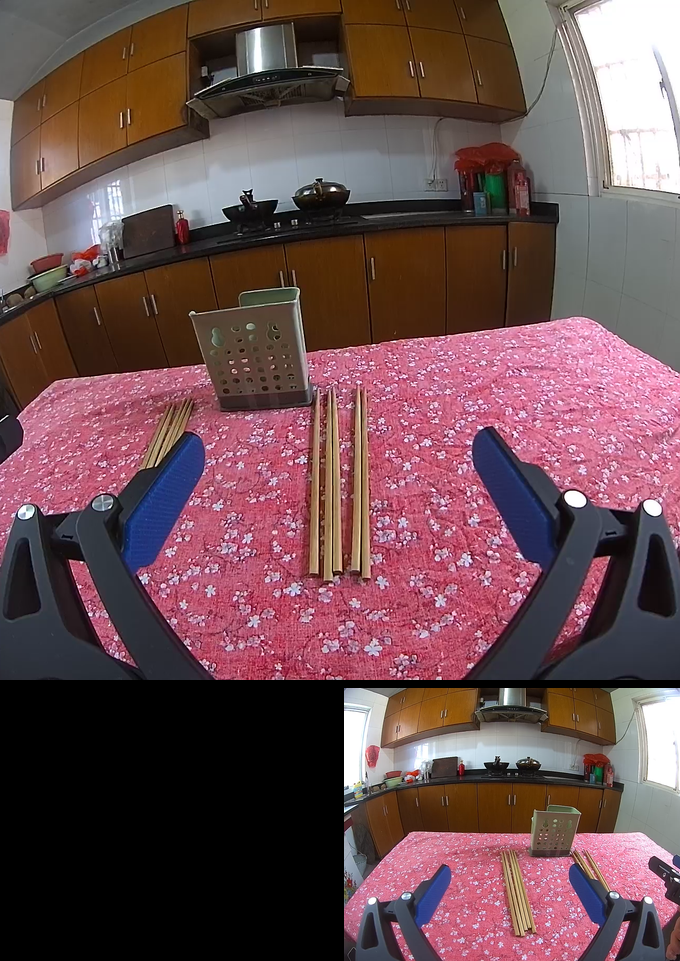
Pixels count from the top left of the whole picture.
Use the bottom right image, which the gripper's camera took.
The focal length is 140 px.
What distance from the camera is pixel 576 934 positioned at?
0.181 metres

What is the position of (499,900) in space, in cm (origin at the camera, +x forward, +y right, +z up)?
(26.7, -2.5, -15.7)

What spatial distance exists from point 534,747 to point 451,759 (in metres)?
1.230

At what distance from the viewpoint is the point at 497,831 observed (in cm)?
169.8

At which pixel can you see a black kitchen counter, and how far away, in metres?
(464, 780), 1.457 metres

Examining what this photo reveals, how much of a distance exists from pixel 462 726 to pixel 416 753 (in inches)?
38.72

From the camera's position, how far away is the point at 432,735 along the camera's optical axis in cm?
165.5

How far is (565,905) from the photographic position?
248 millimetres

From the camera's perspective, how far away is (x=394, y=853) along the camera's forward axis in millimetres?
359

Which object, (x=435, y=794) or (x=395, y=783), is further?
(x=395, y=783)

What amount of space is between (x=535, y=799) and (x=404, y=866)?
144.3cm

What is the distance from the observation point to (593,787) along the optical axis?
1542 millimetres

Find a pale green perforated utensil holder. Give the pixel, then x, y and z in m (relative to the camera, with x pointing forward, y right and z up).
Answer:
(553, 832), at (0.391, 0.117, -0.023)

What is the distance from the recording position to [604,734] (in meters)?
1.450

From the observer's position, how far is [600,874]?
12.86 inches

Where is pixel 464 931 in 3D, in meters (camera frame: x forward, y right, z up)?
(0.189, -0.082, -0.186)

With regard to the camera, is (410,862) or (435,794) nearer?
(410,862)

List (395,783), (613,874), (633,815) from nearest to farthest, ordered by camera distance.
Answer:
(613,874) → (633,815) → (395,783)

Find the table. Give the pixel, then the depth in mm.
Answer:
[441,851], 411 mm

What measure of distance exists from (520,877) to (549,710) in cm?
193.6
